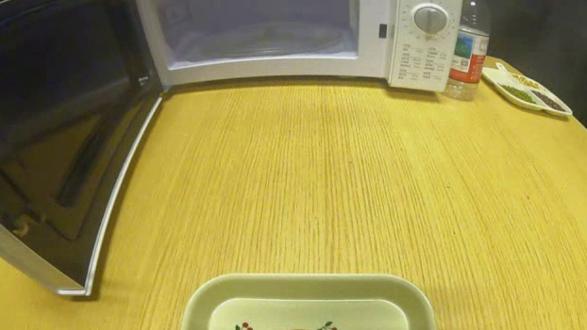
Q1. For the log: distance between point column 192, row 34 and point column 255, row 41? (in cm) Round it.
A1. I get 8 centimetres.

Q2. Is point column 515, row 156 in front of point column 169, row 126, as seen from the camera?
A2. Yep.

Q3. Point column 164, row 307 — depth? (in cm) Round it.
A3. About 17 centimetres from the camera.

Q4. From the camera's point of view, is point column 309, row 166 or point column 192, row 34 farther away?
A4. That would be point column 192, row 34.

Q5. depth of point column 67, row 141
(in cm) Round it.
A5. It's roughly 18 centimetres from the lens.

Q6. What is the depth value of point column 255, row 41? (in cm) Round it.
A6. 37 centimetres, roughly.

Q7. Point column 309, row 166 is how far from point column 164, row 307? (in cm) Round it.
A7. approx 18 centimetres

